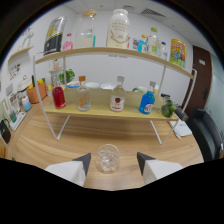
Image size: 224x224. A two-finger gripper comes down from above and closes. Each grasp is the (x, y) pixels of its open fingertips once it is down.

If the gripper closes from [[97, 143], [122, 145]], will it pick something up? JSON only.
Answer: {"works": false, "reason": "misses"}

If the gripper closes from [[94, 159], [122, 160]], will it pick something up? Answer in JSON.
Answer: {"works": true}

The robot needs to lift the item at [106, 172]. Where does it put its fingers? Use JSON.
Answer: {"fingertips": [[93, 158], [122, 161]]}

